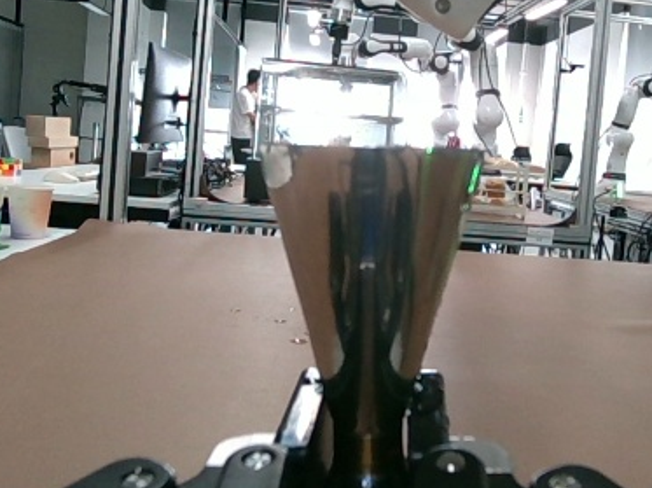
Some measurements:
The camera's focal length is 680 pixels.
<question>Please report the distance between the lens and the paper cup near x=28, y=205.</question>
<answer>114.9 cm</answer>
